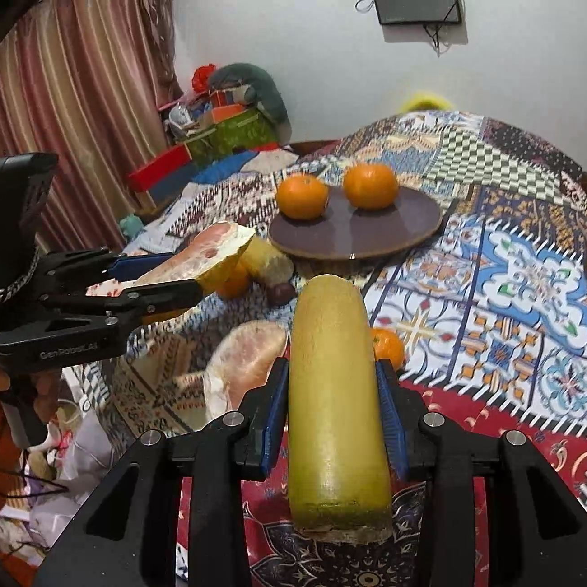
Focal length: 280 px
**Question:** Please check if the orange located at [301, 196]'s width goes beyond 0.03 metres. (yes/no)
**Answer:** Yes.

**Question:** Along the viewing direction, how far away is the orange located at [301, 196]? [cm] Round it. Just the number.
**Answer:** 30

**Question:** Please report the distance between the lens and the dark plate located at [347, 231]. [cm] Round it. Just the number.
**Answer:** 30

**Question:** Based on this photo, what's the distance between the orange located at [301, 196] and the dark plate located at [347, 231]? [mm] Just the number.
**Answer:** 67

